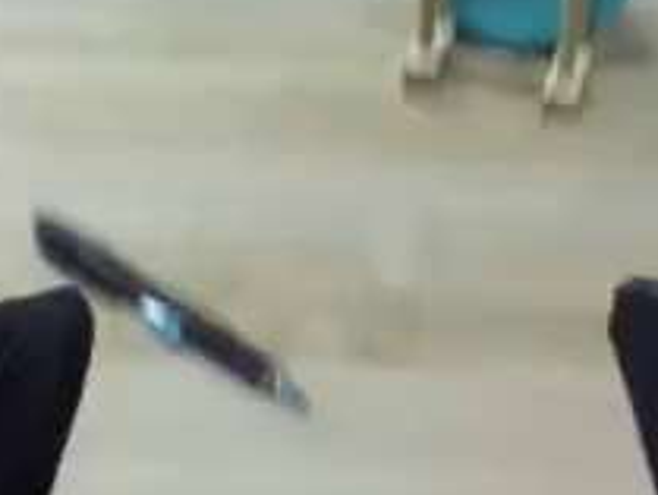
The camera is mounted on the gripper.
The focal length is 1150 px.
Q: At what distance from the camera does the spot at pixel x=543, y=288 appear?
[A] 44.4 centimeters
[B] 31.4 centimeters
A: A
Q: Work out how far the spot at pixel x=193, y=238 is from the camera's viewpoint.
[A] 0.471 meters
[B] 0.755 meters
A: A
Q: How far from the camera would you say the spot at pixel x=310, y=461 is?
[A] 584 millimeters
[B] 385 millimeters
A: B
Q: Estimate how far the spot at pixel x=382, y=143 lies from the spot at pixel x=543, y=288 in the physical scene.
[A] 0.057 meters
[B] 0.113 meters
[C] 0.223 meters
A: B
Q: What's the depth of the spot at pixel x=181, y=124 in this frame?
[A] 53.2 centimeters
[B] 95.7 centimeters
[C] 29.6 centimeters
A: A
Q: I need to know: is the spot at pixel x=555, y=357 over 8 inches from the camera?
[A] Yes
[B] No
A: A
